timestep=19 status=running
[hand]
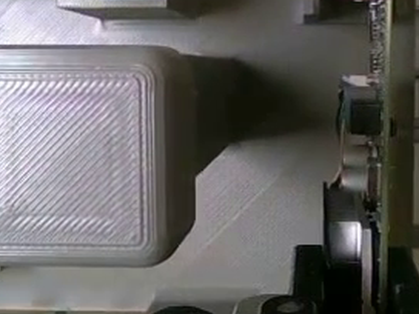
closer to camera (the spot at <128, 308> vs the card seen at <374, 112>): The card seen at <374, 112>
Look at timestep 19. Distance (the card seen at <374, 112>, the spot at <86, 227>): 8 centimeters
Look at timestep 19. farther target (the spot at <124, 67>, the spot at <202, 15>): The spot at <202, 15>
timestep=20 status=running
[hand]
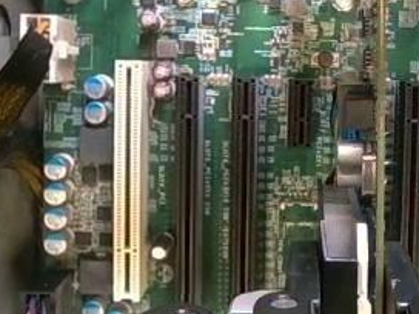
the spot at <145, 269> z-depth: 23 centimeters
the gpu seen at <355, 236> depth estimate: 14 centimeters
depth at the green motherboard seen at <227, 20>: 22 centimeters
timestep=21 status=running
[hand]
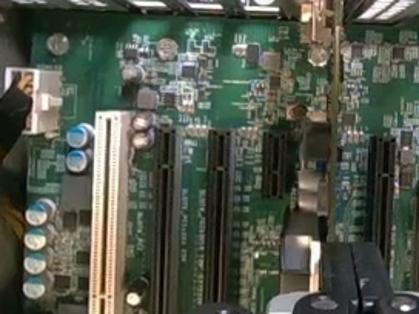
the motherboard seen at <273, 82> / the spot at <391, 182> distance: 6 centimeters
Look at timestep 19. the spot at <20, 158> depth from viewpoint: 8 centimeters
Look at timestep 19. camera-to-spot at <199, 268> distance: 23 centimeters
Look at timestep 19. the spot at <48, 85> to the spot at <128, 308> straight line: 17 centimeters
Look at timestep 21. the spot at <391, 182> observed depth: 22 centimeters
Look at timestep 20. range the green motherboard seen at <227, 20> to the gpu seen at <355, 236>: 11 centimeters
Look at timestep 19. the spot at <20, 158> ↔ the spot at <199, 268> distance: 15 centimeters
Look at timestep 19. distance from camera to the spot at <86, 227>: 8 centimeters
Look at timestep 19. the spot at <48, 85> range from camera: 8 centimeters
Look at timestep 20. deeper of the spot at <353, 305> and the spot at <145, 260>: The spot at <145, 260>
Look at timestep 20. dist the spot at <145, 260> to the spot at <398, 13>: 13 centimeters
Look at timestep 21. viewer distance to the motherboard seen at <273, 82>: 23 centimeters
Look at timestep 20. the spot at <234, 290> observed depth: 23 centimeters
